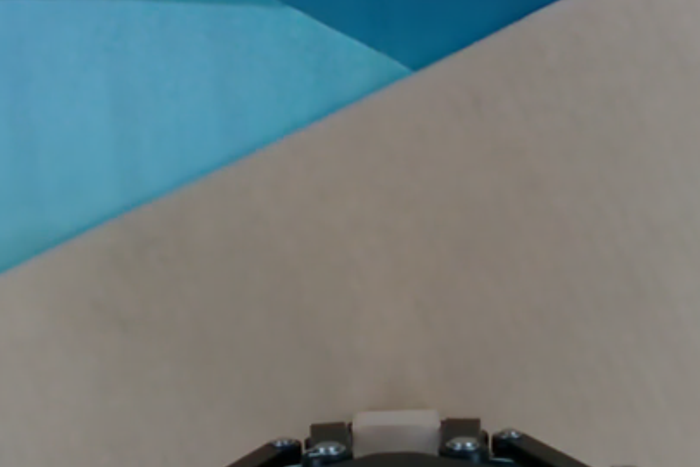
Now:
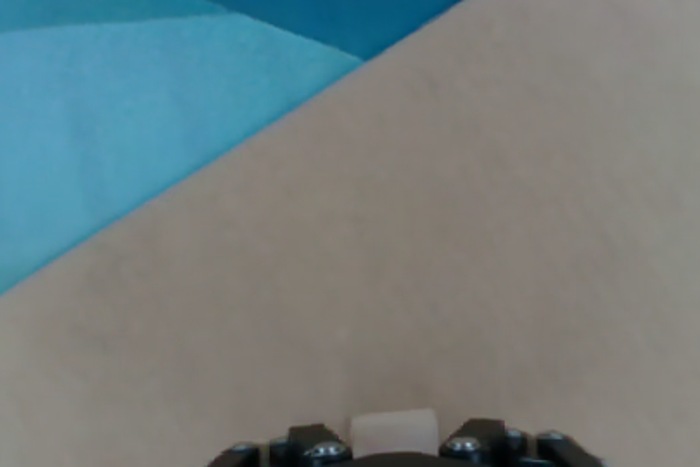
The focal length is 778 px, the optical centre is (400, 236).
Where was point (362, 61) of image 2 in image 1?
[410, 71]
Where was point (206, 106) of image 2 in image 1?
[247, 97]
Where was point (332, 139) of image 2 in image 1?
[371, 145]
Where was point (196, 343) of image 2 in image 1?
[206, 337]
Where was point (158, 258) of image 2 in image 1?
[179, 245]
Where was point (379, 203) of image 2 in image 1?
[411, 215]
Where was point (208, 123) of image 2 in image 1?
[247, 115]
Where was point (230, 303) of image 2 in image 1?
[246, 300]
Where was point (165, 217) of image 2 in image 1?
[191, 204]
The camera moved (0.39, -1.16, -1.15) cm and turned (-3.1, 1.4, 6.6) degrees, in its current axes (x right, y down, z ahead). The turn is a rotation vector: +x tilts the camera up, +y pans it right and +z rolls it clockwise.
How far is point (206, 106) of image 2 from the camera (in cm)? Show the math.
In image 1: (247, 97)
Lens distortion: small
With the camera's turn undone = (247, 97) rotated by (3.1, -1.4, -6.6) degrees = (208, 72)
Disparity in y = 72 - 106 = -34 px
Pixels from centre = 72 - 236 = -164 px
Depth = (focal length * move down - pixels from centre * move ahead) / disparity = (778 * (-1.16) - (-164) * (-1.15)) / (-34) = (-902.48 - 188.6) / (-34) = -1091.08 / (-34) = 32.1 cm
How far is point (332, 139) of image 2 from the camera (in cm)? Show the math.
In image 1: (371, 145)
Lens distortion: small
With the camera's turn undone = (371, 145) rotated by (3.1, -1.4, -6.6) degrees = (339, 107)
Disparity in y = 107 - 139 = -32 px
Pixels from centre = 107 - 236 = -129 px
Depth = (focal length * move down - pixels from centre * move ahead) / disparity = (778 * (-1.16) - (-129) * (-1.15)) / (-32) = (-902.48 - 148.35) / (-32) = -1050.83 / (-32) = 32.8 cm
